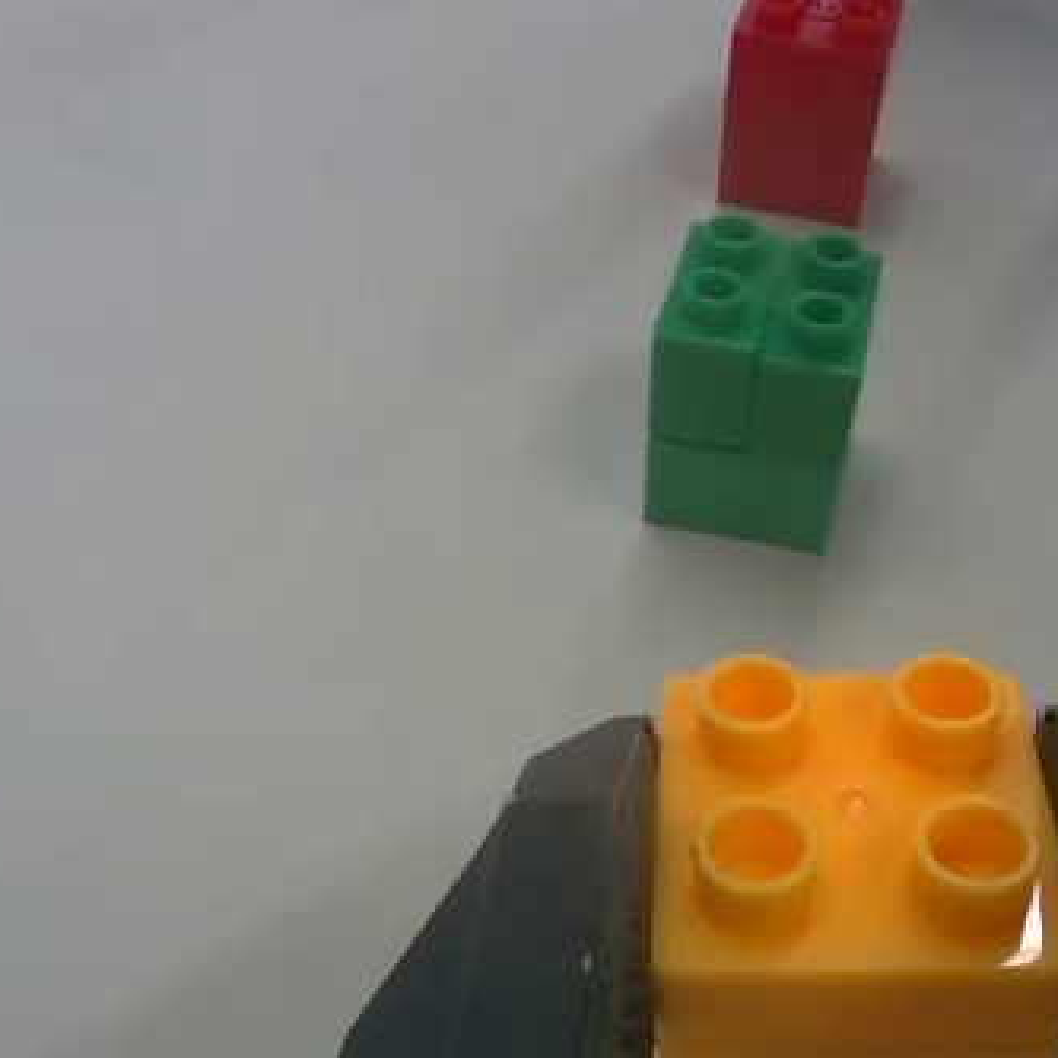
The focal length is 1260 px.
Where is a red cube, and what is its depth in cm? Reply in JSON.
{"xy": [811, 46], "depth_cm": 23.1}
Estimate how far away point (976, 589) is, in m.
0.196
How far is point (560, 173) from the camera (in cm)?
26.0
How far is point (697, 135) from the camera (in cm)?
27.1
